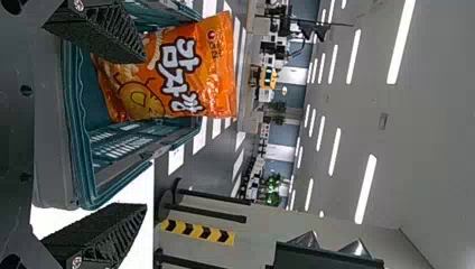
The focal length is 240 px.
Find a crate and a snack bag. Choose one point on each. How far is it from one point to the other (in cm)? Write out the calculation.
Crate: at (80, 170), depth ~ 18.7 cm
Snack bag: at (180, 85), depth ~ 38.0 cm
Gap in the image plane ~ 10.9 cm
Depth gap = 38.0 - 18.7 = 19.3 cm
Distance = sqrt(gap in the image plane**2 + depth gap**2) = sqrt(10.9**2 + 19.3**2) = 22.2 cm
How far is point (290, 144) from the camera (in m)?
12.39
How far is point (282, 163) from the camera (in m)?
12.53
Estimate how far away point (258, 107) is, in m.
9.79
